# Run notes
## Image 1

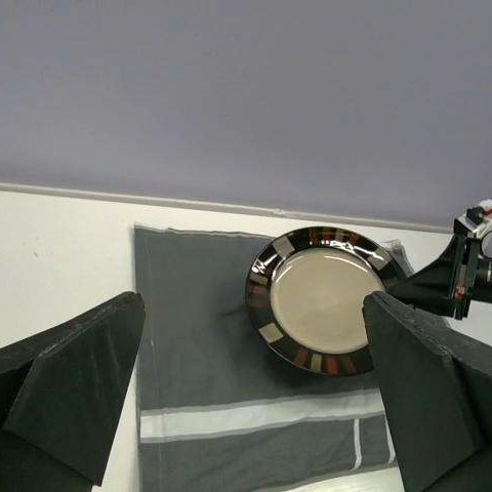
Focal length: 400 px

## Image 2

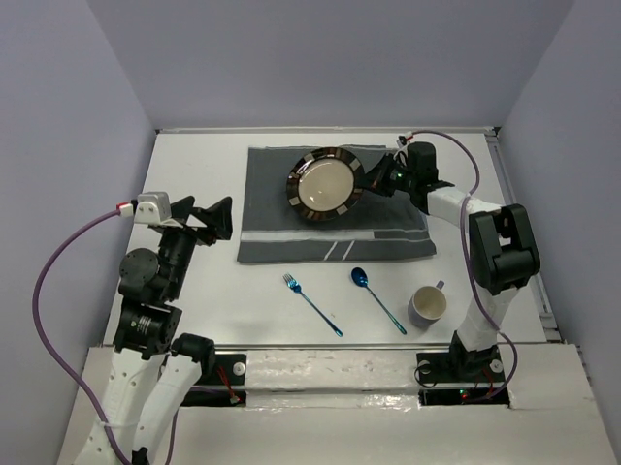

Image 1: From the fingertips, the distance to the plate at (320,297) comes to 41 centimetres.
